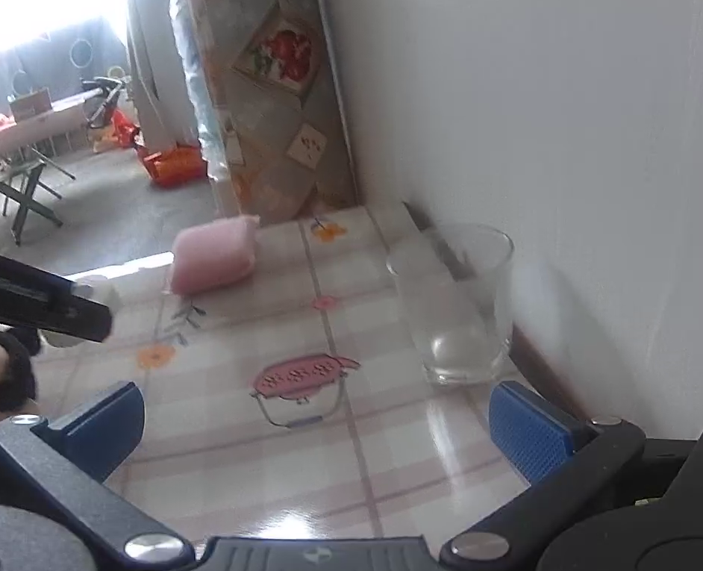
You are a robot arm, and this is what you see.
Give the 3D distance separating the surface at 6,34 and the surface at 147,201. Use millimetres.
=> About 2247mm
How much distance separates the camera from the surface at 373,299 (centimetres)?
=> About 45.0cm
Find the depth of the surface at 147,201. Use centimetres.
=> About 222.8cm
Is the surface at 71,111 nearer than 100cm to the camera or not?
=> No
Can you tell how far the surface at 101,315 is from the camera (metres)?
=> About 0.201m
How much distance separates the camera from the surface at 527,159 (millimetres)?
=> About 313mm
